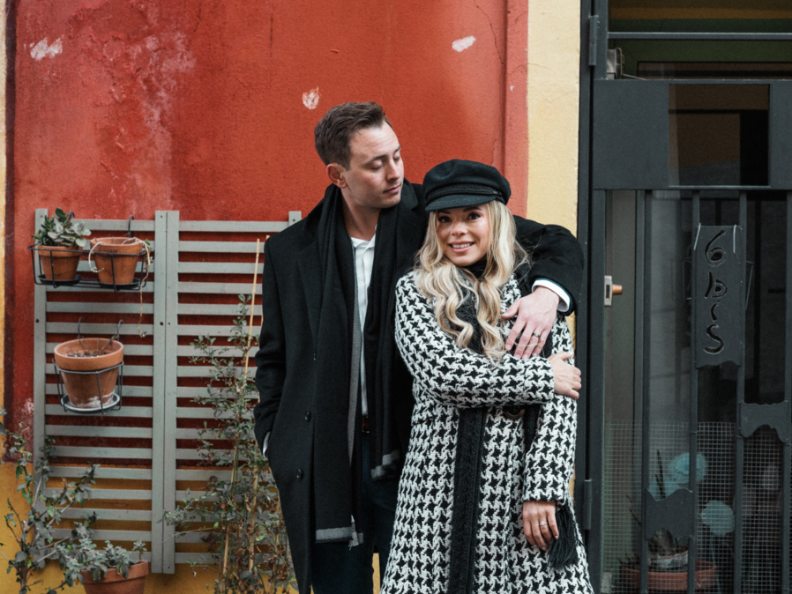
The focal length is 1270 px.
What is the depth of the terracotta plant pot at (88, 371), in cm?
474.6
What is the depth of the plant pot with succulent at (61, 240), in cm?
475.4
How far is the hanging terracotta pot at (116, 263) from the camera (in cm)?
473.0
